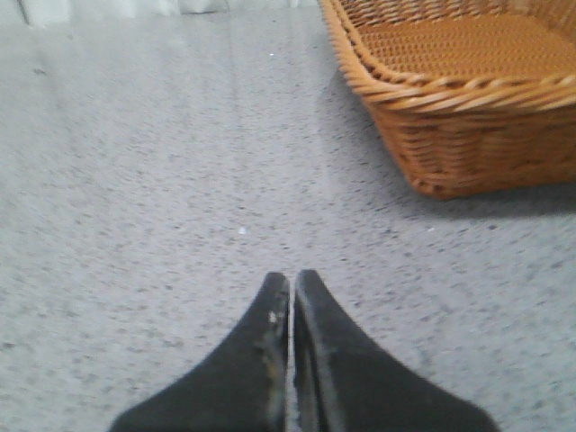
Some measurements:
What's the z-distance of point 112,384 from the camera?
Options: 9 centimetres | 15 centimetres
15 centimetres
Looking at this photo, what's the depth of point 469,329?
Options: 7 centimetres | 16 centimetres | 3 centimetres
16 centimetres
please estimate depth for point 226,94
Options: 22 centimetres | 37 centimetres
37 centimetres
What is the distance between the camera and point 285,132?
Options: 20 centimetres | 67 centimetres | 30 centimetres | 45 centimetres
30 centimetres
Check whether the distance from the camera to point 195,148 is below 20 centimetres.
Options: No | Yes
No
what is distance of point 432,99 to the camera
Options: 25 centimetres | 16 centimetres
16 centimetres
